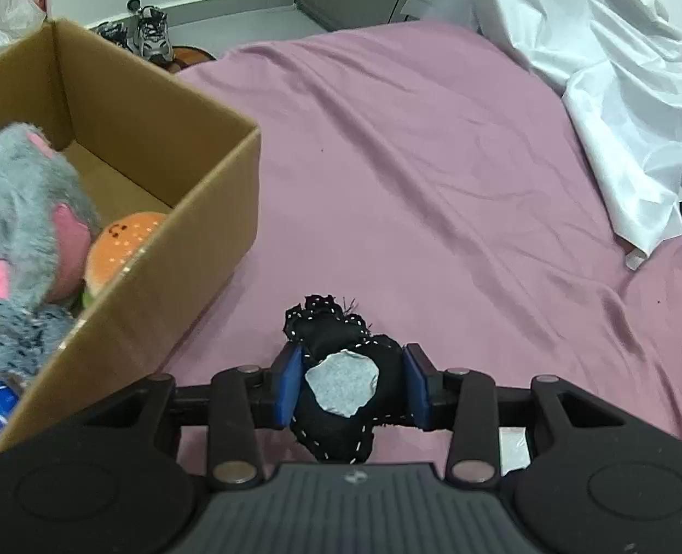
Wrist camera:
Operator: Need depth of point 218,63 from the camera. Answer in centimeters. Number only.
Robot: 29.5
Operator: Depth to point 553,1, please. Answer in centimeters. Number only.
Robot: 43.3
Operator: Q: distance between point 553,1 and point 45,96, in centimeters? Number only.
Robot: 62.4
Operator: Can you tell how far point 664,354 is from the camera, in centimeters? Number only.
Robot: 26.6
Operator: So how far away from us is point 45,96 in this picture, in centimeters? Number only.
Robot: 17.1
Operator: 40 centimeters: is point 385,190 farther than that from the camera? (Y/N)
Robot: N
